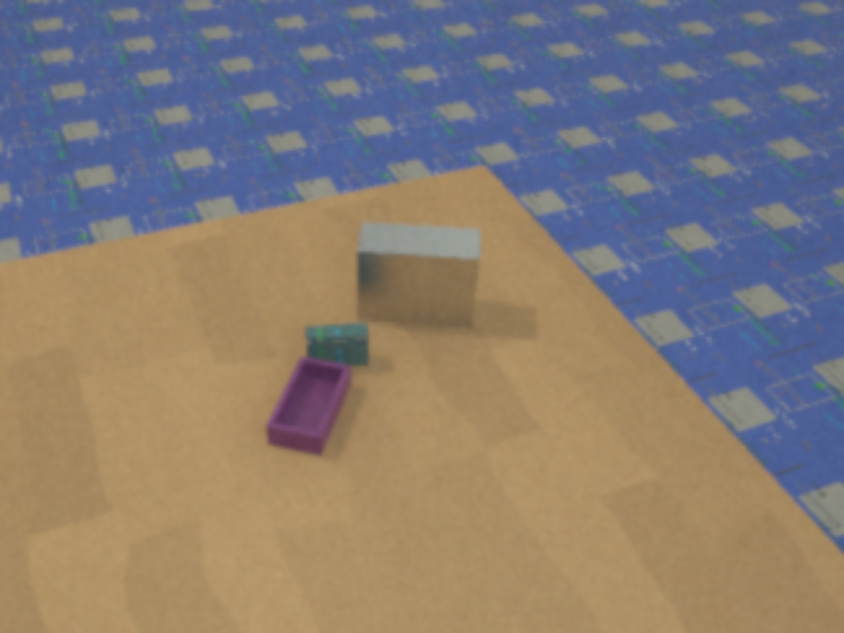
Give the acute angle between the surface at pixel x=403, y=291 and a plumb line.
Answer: 0 deg
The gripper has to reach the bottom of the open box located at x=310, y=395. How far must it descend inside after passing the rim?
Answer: 0.018 m
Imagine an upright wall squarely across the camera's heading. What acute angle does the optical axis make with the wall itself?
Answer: 50 deg
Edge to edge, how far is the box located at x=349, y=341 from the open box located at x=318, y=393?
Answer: 0.008 m
